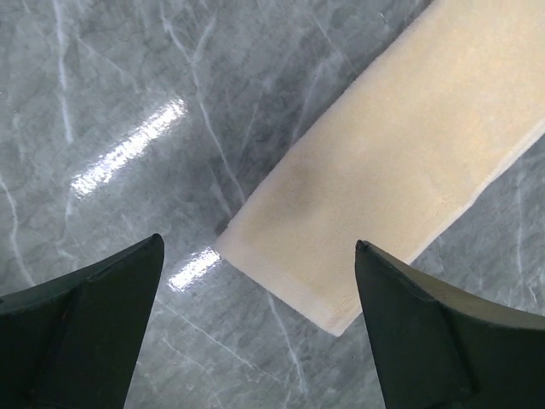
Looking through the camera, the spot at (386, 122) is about 8.6 inches away.
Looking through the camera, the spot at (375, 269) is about 4.8 inches away.
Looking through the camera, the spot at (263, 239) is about 8.9 inches away.
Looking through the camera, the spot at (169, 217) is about 8.3 inches away.
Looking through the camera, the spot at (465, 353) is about 2.6 inches away.
